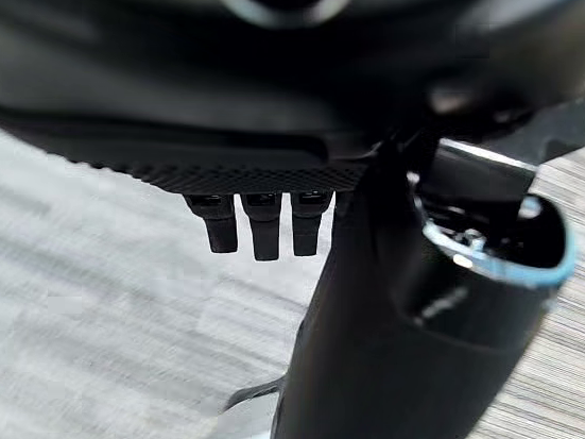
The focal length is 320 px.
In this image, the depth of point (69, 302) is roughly 23.3 in.
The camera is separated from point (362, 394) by 2.4 in.
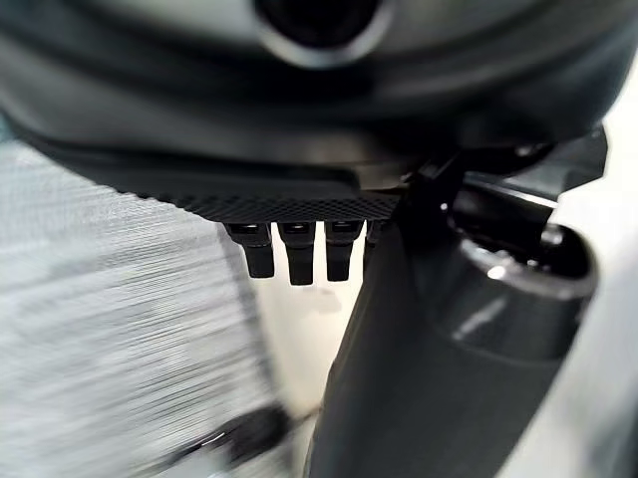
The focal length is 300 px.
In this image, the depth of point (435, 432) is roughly 2.5 in.
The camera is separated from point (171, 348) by 23.6 in.
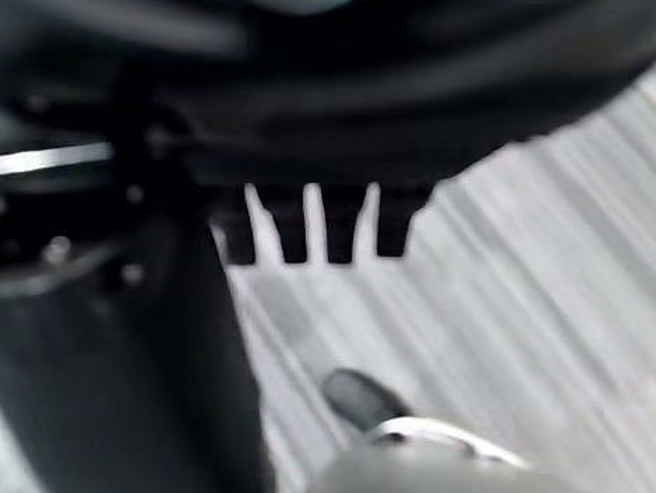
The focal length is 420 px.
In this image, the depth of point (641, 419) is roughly 22.0 in.
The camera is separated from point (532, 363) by 22.8 in.
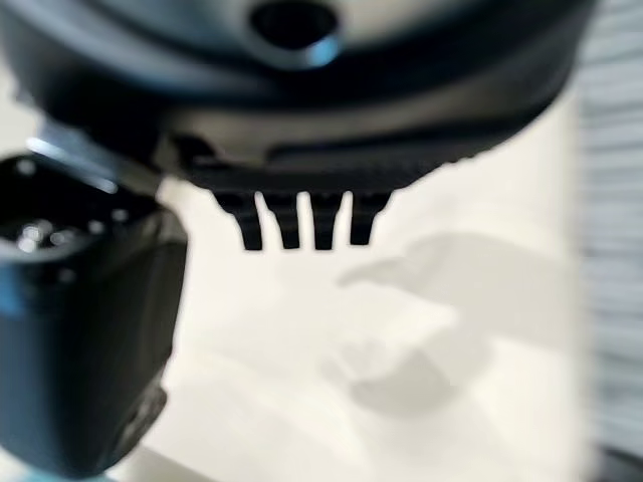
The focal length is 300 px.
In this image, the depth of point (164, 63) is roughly 1.6 in.
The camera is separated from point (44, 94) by 1.8 in.
